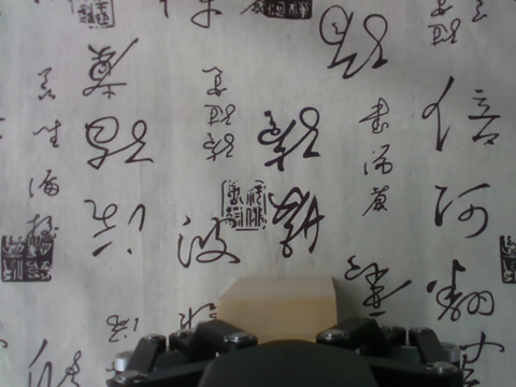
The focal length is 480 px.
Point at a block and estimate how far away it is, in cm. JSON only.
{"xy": [284, 307], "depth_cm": 24.4}
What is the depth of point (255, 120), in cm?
30.4
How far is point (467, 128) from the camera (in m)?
0.296
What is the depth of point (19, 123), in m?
0.310
